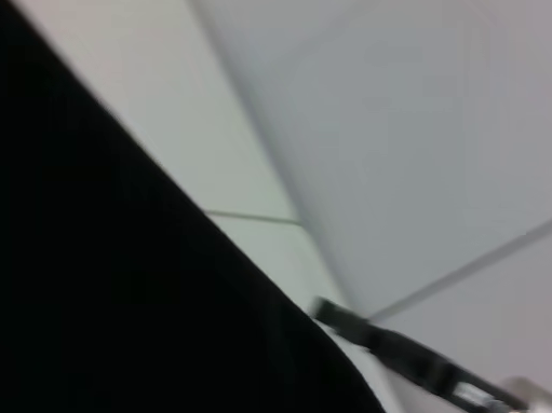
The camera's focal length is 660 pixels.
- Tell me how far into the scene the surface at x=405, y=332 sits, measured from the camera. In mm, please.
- 823 millimeters
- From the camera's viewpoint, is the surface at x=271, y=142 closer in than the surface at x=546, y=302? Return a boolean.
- false
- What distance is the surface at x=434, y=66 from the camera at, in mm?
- 817 millimeters
